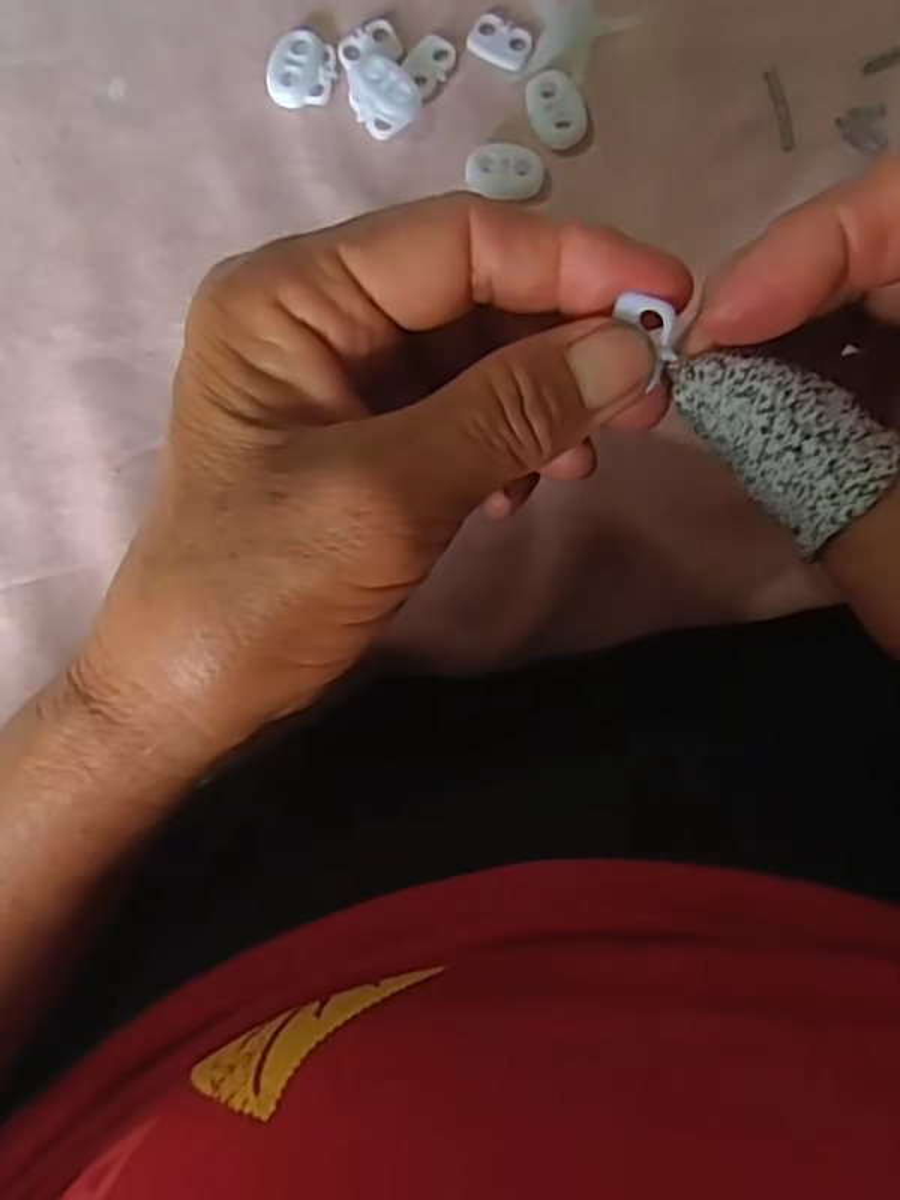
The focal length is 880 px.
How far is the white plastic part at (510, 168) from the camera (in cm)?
25.4
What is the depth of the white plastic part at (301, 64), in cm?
25.6
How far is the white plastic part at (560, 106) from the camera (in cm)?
25.5
